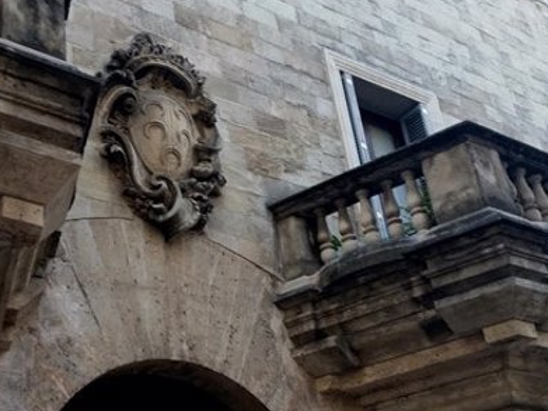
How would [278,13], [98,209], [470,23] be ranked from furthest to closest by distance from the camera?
1. [470,23]
2. [278,13]
3. [98,209]

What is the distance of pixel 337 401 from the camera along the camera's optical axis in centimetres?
617

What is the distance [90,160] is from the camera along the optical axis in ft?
18.4

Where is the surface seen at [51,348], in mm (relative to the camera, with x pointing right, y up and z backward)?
(-1186, -761, -4880)

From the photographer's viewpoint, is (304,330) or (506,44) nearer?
(304,330)

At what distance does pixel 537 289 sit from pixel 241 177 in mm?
2175

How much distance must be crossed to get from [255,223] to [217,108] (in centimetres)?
90

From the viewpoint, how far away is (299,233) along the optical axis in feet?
21.2

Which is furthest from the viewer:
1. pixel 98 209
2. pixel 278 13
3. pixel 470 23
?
pixel 470 23

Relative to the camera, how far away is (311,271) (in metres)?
6.33

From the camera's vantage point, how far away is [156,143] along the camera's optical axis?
5.96m

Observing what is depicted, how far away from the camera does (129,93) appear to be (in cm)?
593

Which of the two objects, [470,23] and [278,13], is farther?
[470,23]

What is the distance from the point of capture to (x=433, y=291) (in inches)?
224

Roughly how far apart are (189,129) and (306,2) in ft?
8.17

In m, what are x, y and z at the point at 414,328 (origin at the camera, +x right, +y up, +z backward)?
(0.88, -0.78, -5.80)

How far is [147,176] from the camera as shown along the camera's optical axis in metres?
5.80

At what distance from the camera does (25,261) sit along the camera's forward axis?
13.1 ft

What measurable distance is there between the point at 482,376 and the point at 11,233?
3247mm

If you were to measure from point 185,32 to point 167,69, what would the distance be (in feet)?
2.07

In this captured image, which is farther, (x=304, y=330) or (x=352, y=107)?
(x=352, y=107)

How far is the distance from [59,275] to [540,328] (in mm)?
2931

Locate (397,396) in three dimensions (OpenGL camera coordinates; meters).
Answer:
(0.81, -1.25, -6.06)
